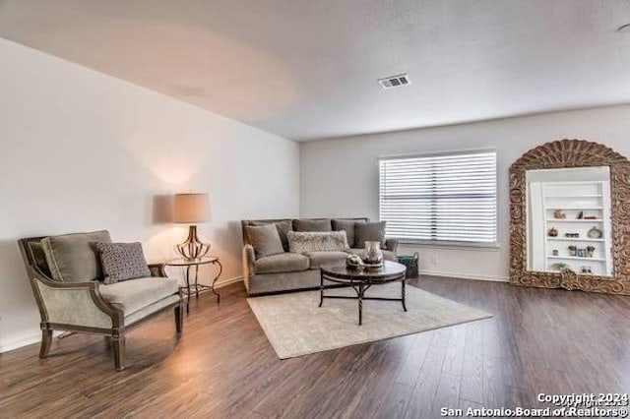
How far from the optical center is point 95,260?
2.79 meters

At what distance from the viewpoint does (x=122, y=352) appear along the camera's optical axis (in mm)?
2346

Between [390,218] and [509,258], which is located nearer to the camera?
[509,258]

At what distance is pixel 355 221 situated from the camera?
18.0 feet

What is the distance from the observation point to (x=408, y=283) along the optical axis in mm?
4859

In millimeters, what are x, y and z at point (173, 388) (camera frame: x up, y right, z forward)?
(-1127, -891, 2109)

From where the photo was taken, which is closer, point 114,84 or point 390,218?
point 114,84

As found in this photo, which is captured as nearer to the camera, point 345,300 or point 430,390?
point 430,390

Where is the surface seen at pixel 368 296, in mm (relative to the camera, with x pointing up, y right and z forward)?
(-1078, 664, 4137)

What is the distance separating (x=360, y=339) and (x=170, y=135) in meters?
3.19

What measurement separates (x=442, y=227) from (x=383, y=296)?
199 centimetres

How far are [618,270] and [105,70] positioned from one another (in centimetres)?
640

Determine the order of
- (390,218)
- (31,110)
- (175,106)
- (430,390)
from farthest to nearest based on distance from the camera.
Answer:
(390,218) > (175,106) > (31,110) > (430,390)

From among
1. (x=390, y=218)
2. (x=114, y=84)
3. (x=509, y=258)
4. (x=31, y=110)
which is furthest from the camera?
(x=390, y=218)

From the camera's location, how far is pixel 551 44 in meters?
2.68

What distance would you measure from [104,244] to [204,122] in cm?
228

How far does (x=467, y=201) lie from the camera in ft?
17.4

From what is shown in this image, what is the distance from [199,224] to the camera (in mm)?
4473

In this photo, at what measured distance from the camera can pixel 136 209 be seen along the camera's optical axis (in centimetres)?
367

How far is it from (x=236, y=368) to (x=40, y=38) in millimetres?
2956

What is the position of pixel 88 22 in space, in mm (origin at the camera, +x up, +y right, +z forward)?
(1331, -1611, 2373)

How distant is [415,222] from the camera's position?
571 cm

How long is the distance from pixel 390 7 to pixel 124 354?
300 centimetres
